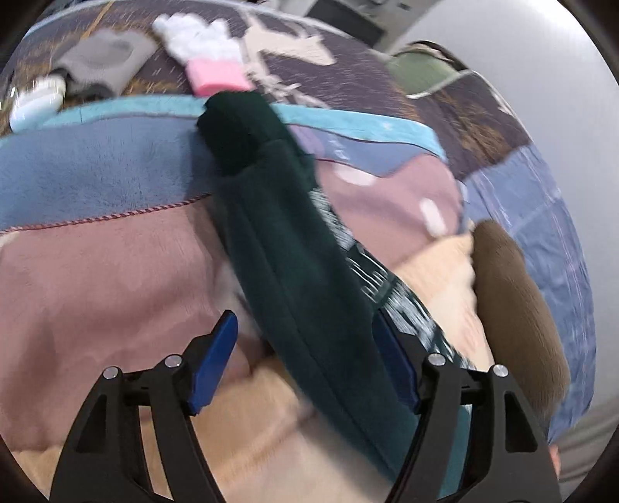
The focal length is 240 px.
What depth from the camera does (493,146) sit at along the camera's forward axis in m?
0.634

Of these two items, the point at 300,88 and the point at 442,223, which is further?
the point at 442,223

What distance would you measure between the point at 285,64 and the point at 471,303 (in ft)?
1.535

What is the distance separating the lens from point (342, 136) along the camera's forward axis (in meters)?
0.261

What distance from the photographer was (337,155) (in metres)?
0.245

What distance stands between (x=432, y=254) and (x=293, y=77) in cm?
31.2

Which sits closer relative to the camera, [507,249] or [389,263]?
[389,263]

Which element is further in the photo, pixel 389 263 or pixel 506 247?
pixel 506 247

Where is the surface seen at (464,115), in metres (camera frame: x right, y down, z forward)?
(0.649, -0.562, 0.692)

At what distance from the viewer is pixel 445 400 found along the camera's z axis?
0.158 feet

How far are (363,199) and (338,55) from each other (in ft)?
1.165

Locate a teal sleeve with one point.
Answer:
(286, 247)

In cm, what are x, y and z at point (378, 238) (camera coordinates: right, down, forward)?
(7.5, -1.4, 23.6)

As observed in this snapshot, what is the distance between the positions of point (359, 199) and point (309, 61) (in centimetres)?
27.0

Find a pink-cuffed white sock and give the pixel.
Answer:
(204, 50)

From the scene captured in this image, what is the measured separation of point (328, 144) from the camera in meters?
0.245

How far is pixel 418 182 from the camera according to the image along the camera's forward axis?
0.318 m

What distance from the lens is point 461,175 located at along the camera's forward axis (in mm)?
666

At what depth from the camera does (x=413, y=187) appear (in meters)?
0.309
